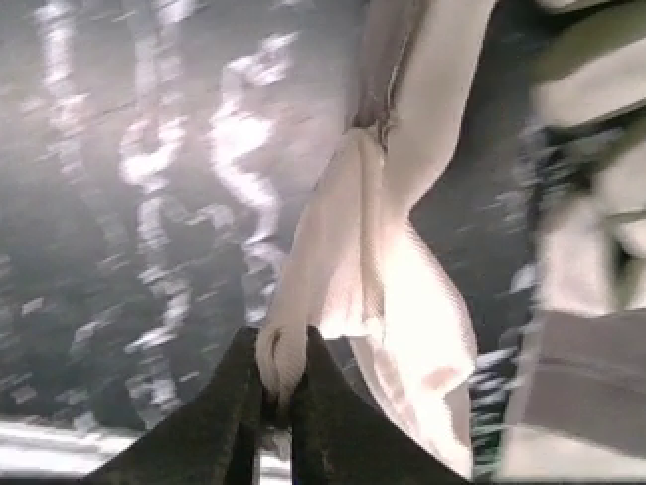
pixel (420, 14) distance from viewpoint (millimeters) = 140
the glove at (426, 171) distance to camera (millimeters) = 160
camera range to pixel (462, 193) (millimeters) = 329
foreground pick, pixel (245, 281) vs pixel (58, 98) = pixel (58, 98)
pixel (619, 177) camera depth (millimeters) = 267
